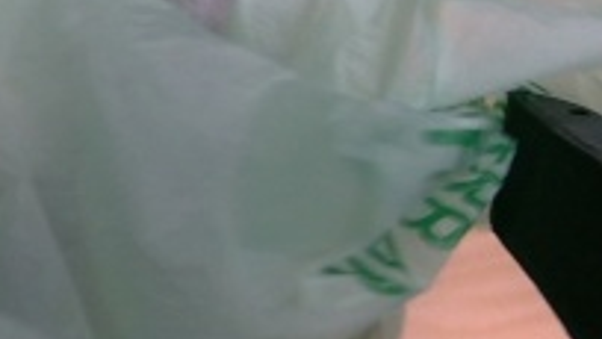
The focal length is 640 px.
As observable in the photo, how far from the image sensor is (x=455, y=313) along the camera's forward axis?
256 mm

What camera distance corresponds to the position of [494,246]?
0.909ft

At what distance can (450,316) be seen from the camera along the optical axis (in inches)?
10.02

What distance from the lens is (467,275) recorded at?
0.27m
